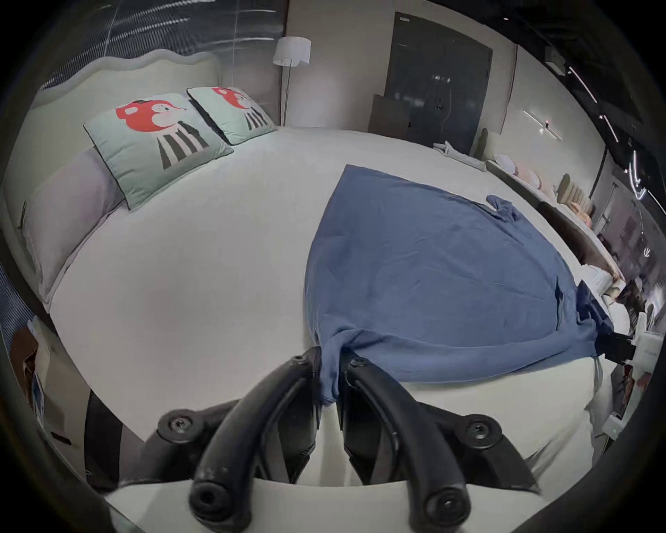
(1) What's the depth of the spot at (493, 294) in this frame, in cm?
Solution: approximately 20.4 cm
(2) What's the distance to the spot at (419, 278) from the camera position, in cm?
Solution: approximately 21.1 cm
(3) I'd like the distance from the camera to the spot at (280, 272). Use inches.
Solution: approximately 8.2 in
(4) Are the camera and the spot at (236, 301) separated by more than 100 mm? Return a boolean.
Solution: true
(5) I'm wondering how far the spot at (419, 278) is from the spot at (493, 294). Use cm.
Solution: approximately 11.7 cm
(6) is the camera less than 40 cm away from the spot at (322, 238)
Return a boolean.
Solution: true
